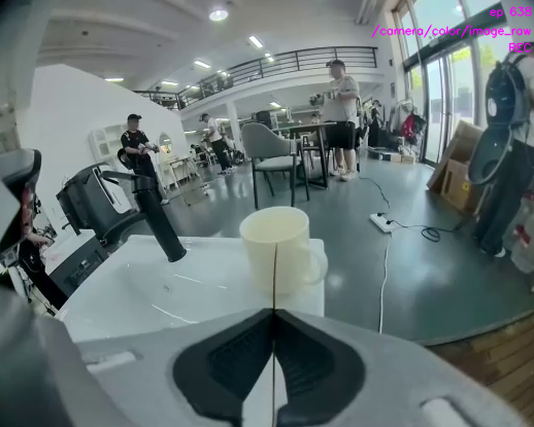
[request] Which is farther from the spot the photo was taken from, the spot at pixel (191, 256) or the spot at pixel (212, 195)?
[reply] Of the pair the spot at pixel (191, 256) and the spot at pixel (212, 195), the one farther out is the spot at pixel (212, 195).
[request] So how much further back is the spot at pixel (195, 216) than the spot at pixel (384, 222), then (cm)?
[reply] Behind the spot at pixel (384, 222), at a greater camera distance, sits the spot at pixel (195, 216), by 84.3 cm.
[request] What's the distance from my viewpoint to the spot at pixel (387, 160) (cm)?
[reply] The range from the camera to the spot at pixel (387, 160) is 302.9 cm.
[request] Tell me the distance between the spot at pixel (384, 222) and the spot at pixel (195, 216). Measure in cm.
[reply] The actual distance between the spot at pixel (384, 222) and the spot at pixel (195, 216) is close to 196.4 cm.
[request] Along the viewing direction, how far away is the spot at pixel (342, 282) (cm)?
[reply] In camera coordinates, the spot at pixel (342, 282) has a depth of 68.1 cm.
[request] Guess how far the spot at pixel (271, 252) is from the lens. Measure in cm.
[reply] The z-distance from the camera to the spot at pixel (271, 252) is 15.4 cm.
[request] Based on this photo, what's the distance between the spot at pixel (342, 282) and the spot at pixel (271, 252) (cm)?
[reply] The spot at pixel (271, 252) lies at a distance from the spot at pixel (342, 282) of about 71.5 cm.
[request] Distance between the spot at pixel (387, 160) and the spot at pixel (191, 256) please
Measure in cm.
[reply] The distance separating the spot at pixel (387, 160) and the spot at pixel (191, 256) is roughly 429.4 cm.
